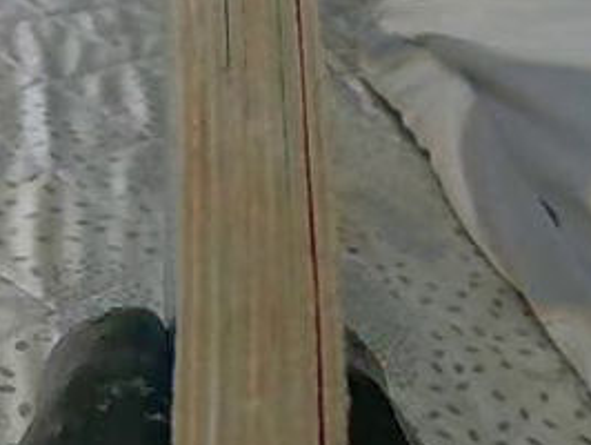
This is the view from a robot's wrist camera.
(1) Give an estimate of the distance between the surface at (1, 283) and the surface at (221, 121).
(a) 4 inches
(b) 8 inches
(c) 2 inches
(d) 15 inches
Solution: d
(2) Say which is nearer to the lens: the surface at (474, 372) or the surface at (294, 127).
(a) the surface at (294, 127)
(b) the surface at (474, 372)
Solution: a
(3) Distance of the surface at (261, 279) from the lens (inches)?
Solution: 3 inches
